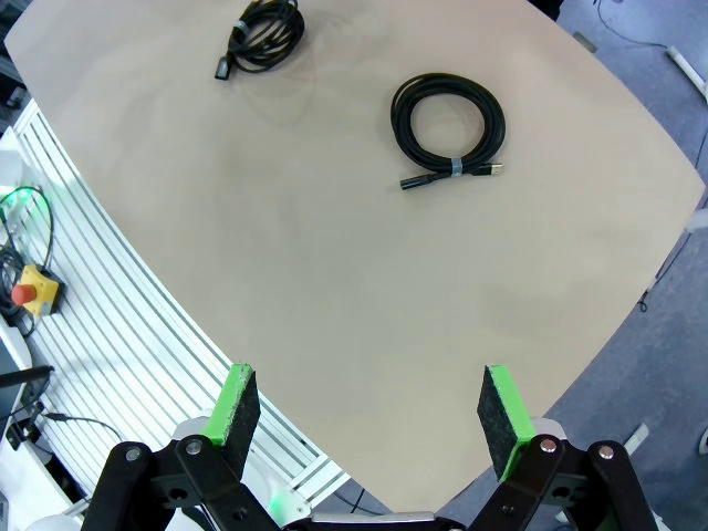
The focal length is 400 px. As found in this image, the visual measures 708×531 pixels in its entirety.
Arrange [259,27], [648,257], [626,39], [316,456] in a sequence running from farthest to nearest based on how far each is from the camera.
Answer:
[626,39]
[316,456]
[259,27]
[648,257]

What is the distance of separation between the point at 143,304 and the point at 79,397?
266mm

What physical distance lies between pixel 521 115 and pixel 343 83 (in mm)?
212

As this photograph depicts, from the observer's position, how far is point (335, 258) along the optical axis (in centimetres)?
43.5

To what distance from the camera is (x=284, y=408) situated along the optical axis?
43.8 cm

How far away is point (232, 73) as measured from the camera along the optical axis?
449 millimetres

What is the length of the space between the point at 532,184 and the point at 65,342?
830 mm

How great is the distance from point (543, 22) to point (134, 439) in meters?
0.932

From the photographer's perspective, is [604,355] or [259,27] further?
[604,355]

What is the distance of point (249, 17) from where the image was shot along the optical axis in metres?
0.431

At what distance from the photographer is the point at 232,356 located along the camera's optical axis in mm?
444

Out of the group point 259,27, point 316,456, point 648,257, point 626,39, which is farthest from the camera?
point 626,39

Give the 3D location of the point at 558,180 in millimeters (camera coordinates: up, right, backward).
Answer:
(109, 232, -411)

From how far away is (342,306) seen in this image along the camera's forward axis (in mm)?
433

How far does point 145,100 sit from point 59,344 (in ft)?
1.686

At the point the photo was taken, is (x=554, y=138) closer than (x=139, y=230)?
Yes

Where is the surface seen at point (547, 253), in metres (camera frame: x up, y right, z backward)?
(0.025, 0.214, -0.413)

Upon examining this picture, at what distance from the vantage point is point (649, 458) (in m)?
1.198

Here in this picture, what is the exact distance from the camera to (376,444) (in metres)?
0.428

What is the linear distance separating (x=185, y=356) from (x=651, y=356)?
153.8 cm

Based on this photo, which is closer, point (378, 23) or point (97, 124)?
point (378, 23)

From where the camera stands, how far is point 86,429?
632mm

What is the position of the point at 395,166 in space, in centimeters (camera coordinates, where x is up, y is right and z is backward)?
(12.0, 4.5, -42.9)
